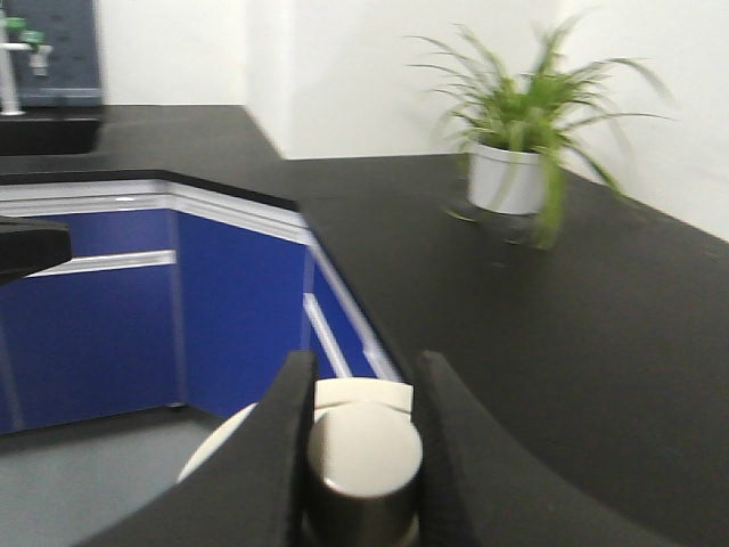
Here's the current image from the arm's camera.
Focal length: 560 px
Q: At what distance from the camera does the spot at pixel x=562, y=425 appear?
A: About 56.8cm.
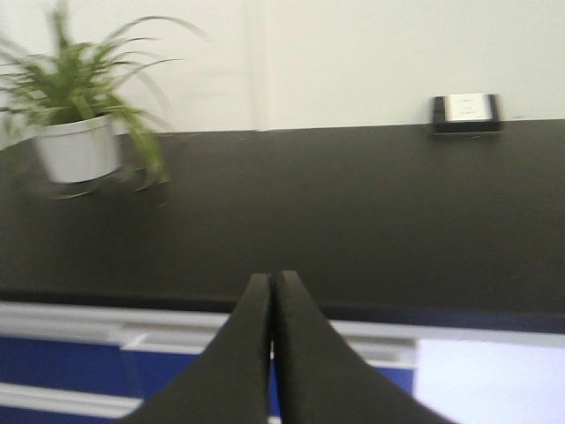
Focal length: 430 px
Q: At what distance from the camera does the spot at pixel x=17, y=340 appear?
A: About 62.6cm.
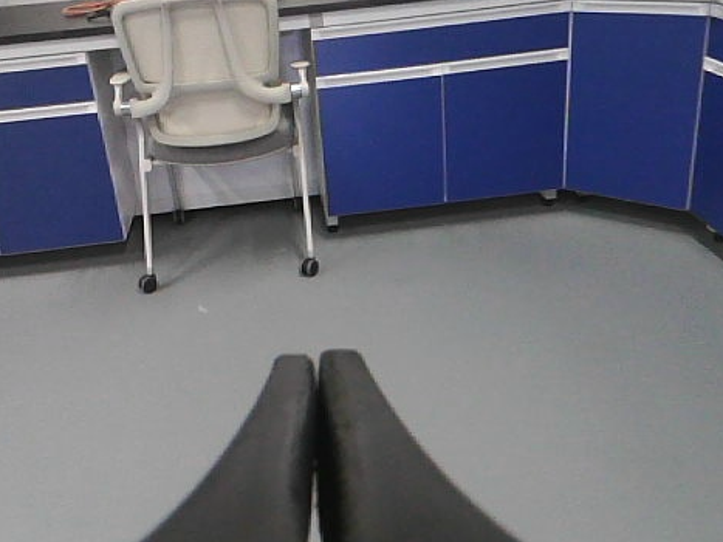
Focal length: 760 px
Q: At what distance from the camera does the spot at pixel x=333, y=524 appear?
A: About 9.5cm.
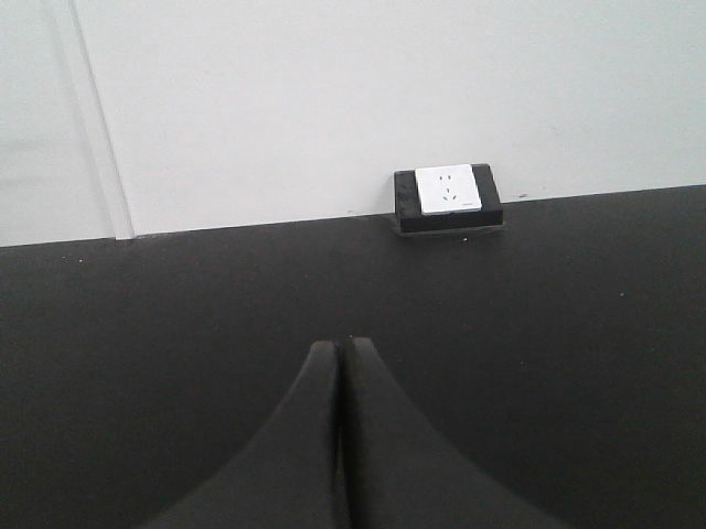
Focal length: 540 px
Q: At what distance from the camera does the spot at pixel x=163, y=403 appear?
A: About 46.9cm.
